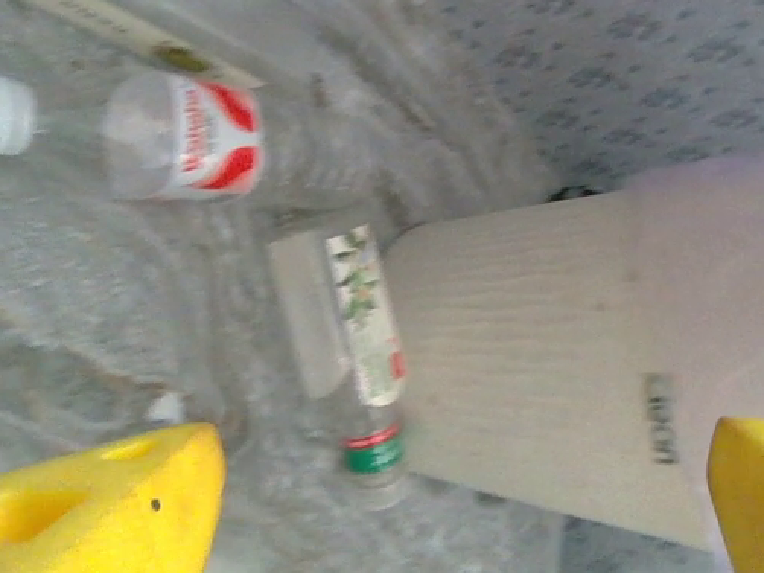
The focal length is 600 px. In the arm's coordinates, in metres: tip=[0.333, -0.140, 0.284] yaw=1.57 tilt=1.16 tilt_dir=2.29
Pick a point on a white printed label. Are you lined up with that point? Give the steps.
White printed label: pixel (353, 255)
Where the gripper would land, going straight down: left of the picture
Error right in the picture ≈ 0.199 m
Error up in the picture ≈ 0.074 m
Picture right, in the arm's axes = (cos(yaw), sin(yaw)) = (cos(1.57), sin(1.57)) = (0.001, 1.000)
Picture up, in the arm's axes = (-sin(yaw), cos(yaw)) = (-1.000, 0.001)
Move = error right · picture right + error up · picture up = 0.199 · (0.001, 1.000) + 0.074 · (-1.000, 0.001) = (-0.074, 0.199) m
Goal = tip + move = (0.333, -0.140) + (-0.074, 0.199) = (0.259, 0.059) m
Length of the move = √((-0.074)² + 0.199²) = 0.212 m
Lined up (within 0.02 m)? 0.212 ≥ 0.02, so no
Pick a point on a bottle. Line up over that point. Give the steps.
Bottle: pixel (184, 137)
Where the gripper would land, going straight down: left of the picture
Error right in the picture ≈ 0.078 m
Error up in the picture ≈ 0.114 m
Picture right, in the arm's axes = (cos(yaw), sin(yaw)) = (cos(1.57), sin(1.57)) = (0.001, 1.000)
Picture up, in the arm's axes = (-sin(yaw), cos(yaw)) = (-1.000, 0.001)
Move = error right · picture right + error up · picture up = 0.078 · (0.001, 1.000) + 0.114 · (-1.000, 0.001) = (-0.114, 0.078) m
Goal = tip + move = (0.333, -0.140) + (-0.114, 0.078) = (0.219, -0.062) m
Length of the move = √((-0.114)² + 0.078²) = 0.138 m
Lined up already (within 0.02 m)? 0.138 ≥ 0.02, so no
